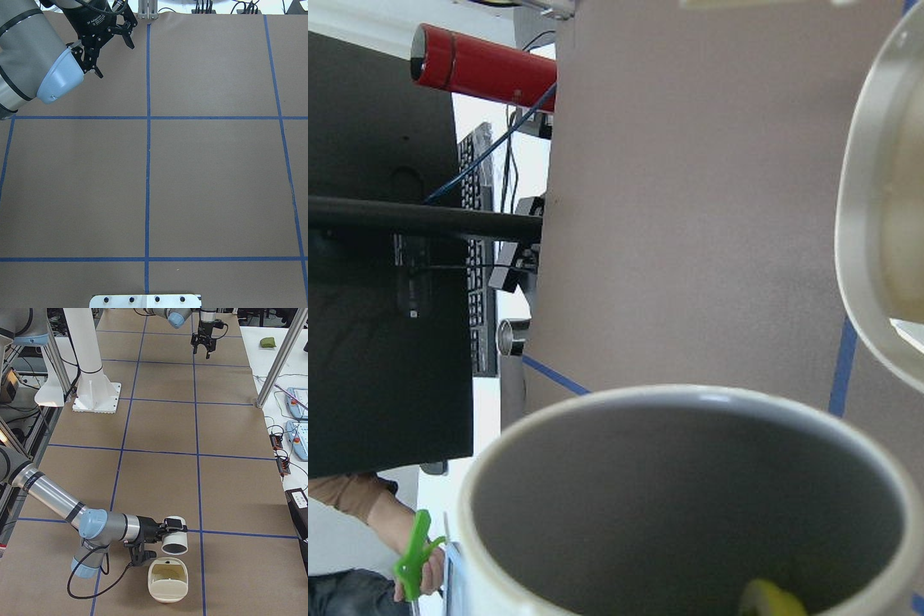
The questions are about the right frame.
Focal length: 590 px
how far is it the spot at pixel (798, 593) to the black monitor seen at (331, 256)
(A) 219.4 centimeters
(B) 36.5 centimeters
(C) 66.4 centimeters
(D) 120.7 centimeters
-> (C) 66.4 centimeters
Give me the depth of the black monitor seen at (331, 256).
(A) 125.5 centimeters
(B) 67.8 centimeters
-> (B) 67.8 centimeters
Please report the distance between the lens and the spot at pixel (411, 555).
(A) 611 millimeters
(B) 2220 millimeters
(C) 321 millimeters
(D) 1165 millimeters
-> (D) 1165 millimeters
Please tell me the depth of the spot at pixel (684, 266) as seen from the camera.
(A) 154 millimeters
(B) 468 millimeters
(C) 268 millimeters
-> (B) 468 millimeters
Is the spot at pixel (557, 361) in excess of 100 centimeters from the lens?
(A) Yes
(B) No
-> (B) No
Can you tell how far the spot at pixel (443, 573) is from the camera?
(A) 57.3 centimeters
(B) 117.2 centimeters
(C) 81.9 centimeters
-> (B) 117.2 centimeters
